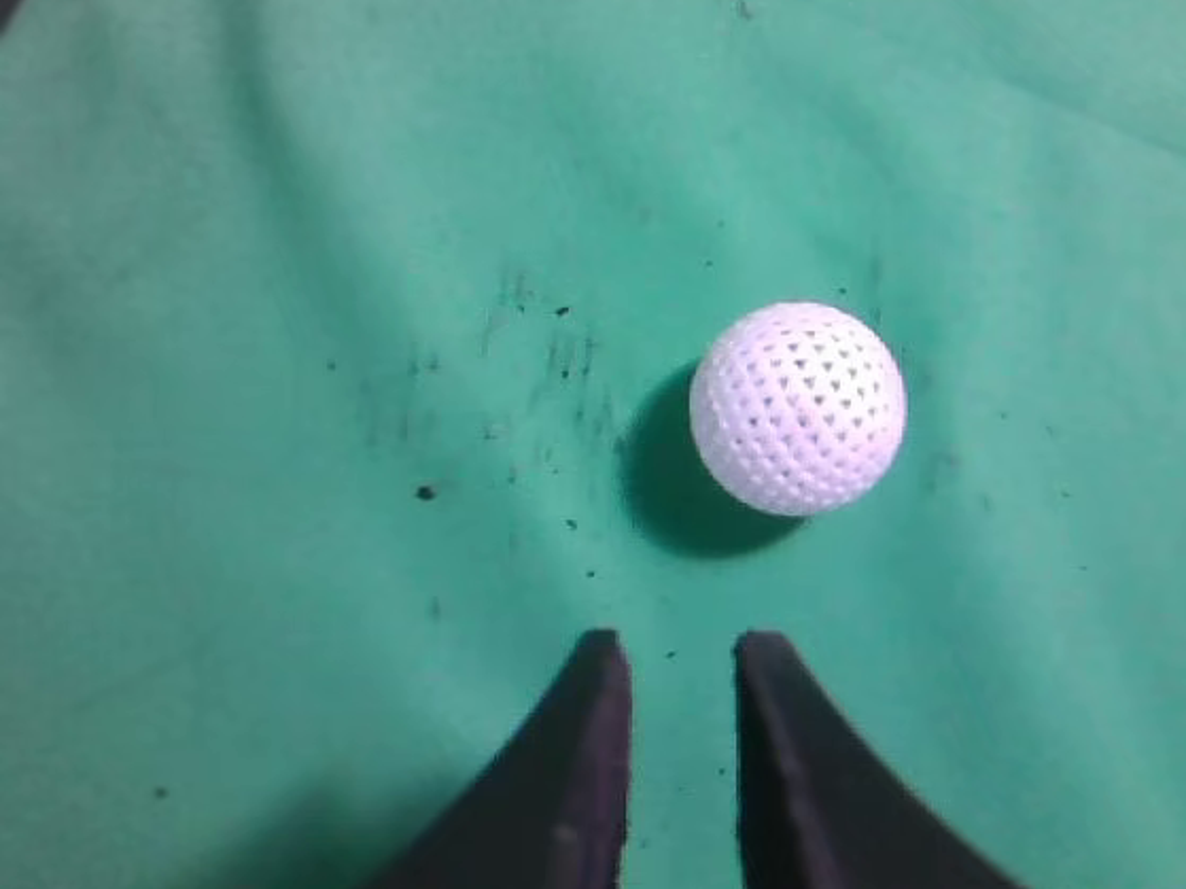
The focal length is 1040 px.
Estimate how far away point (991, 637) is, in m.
0.216
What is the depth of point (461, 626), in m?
0.219
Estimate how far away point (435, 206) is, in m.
0.225
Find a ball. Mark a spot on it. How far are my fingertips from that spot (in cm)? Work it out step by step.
Where the fingertips would meet: pixel (673, 623), depth ~ 12.1 cm
Ball: pixel (798, 410), depth ~ 18.2 cm
Forward = object depth - fingertip depth = 18.2 - 12.1 = 6.1 cm
Right of the fingertips ~ 2.1 cm
Down from the fingertips ~ -2.4 cm
Distance = sqrt(forward**2 + right**2 + down**2) = sqrt(6.1**2 + 2.1**2 + (-2.4)**2) = 6.9 cm
